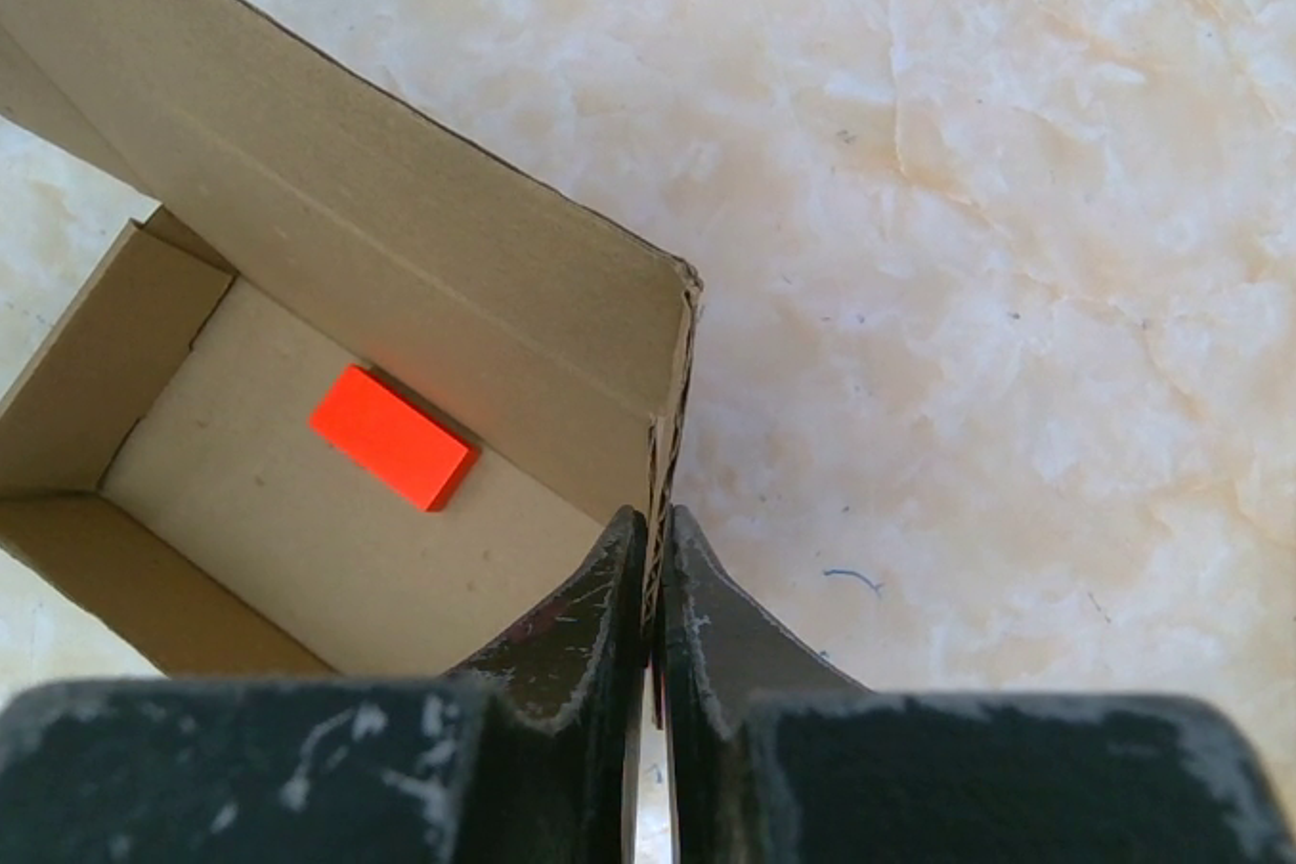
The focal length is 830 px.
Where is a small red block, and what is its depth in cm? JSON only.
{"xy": [369, 423], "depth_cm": 26.2}
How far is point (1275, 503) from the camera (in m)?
0.286
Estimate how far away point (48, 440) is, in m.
0.248
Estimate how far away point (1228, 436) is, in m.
0.288
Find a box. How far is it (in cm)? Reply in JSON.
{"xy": [94, 471], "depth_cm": 27.0}
